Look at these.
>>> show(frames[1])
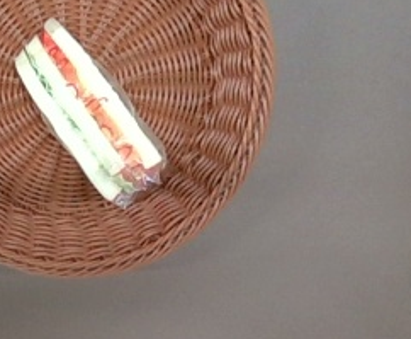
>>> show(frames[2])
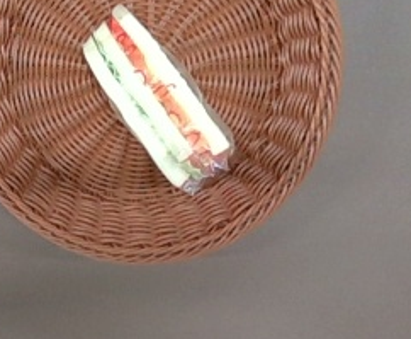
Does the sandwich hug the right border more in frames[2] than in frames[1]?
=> Yes.
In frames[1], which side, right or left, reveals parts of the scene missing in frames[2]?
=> Right.
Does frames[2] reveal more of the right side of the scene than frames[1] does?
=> No.
